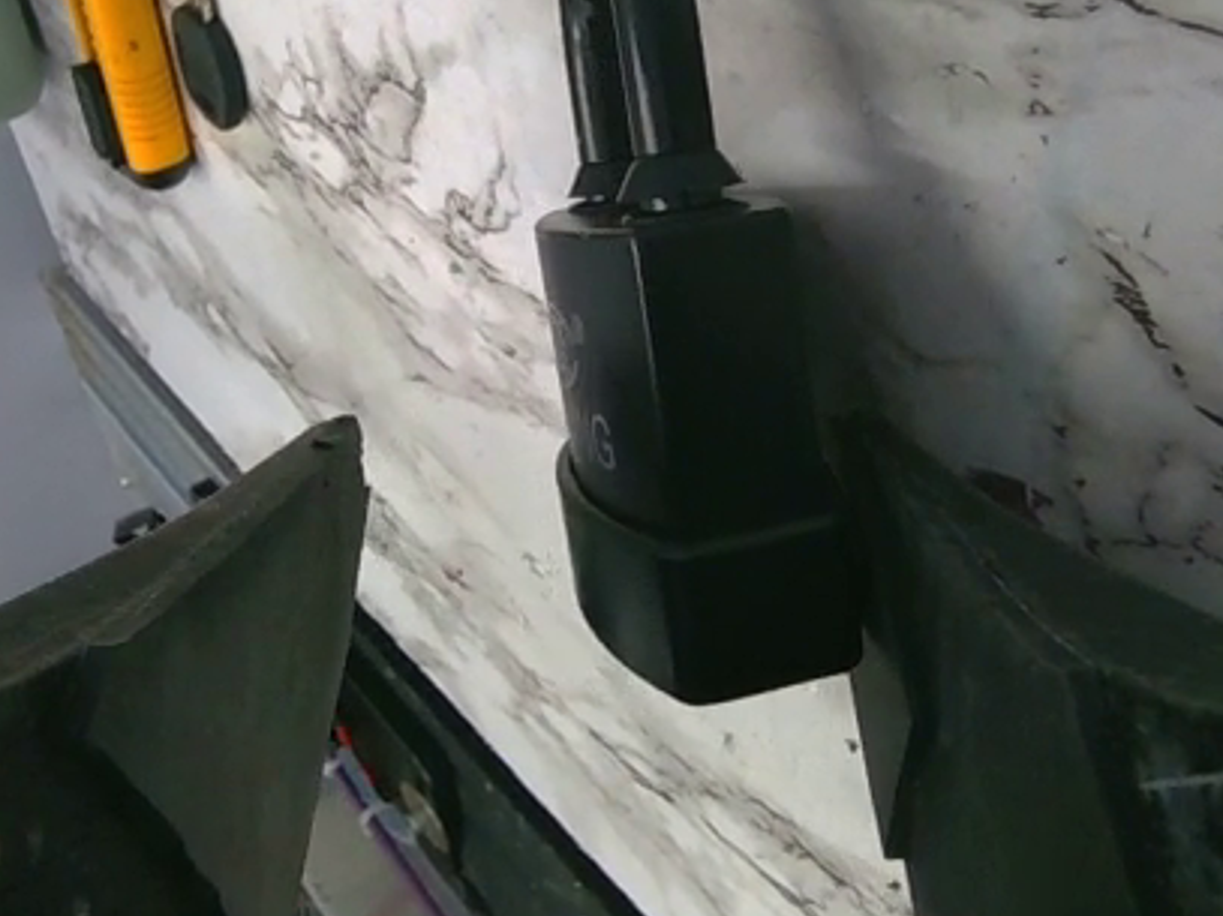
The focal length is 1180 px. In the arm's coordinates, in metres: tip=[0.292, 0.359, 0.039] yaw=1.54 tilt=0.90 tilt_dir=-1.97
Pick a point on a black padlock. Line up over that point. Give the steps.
Black padlock: at (716, 569)
Going straight down, the gripper lands at: (603, 444)
Error right in the image ~ 0.027 m
Error up in the image ~ 0.004 m
Image right, in the arm's axes = (cos(yaw), sin(yaw)) = (cos(1.54), sin(1.54)) = (0.031, 1.000)
Image up, in the arm's axes = (-sin(yaw), cos(yaw)) = (-1.000, 0.031)
Move = error right * image right + error up * image up = 0.027 * (0.031, 1.000) + 0.004 * (-1.000, 0.031) = (-0.003, 0.027) m
Goal = tip + move = (0.292, 0.359) + (-0.003, 0.027) = (0.289, 0.386) m
Distance to move = sqrt((-0.003)**2 + 0.027**2) = 0.027 m
Lined up already (within 0.02 m)? 0.027 >= 0.02, so no
